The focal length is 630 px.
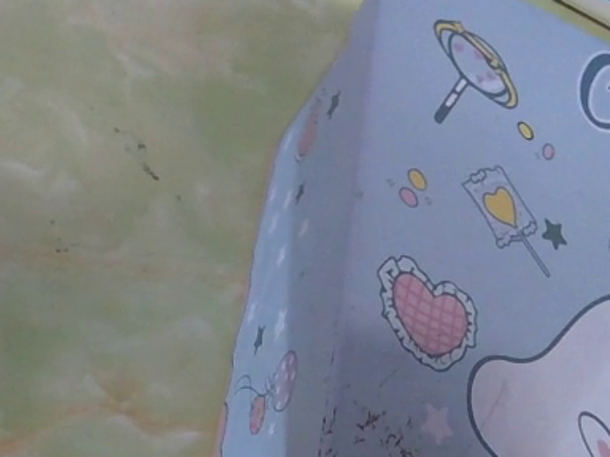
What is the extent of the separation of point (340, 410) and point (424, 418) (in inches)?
0.55

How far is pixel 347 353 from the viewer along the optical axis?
0.093 m

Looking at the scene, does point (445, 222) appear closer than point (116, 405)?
Yes

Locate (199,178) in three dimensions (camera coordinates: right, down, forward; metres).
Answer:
(-0.029, -0.014, 0.176)

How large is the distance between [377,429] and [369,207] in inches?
1.41

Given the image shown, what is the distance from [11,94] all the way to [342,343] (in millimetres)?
120

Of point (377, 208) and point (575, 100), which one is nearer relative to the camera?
point (377, 208)

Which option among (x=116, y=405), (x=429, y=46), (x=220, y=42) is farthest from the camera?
(x=220, y=42)

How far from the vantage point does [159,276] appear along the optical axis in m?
0.162

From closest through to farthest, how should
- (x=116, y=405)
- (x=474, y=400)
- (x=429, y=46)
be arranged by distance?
(x=474, y=400), (x=429, y=46), (x=116, y=405)

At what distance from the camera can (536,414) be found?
10.2 cm

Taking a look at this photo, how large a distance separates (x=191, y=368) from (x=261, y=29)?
0.111 metres

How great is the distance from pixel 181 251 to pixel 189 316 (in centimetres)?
1.8

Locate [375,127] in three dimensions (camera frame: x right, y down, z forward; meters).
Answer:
(0.012, -0.018, 0.110)

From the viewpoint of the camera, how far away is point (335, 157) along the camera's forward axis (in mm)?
120

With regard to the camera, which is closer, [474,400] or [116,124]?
[474,400]

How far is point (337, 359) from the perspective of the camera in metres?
0.092

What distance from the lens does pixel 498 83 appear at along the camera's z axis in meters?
0.127

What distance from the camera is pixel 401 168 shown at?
4.30 inches

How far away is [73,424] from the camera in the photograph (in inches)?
5.55

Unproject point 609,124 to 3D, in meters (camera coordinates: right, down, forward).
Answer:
(0.067, -0.023, 0.135)

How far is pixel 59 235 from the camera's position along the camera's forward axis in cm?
15.6

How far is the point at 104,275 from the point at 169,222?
22 mm
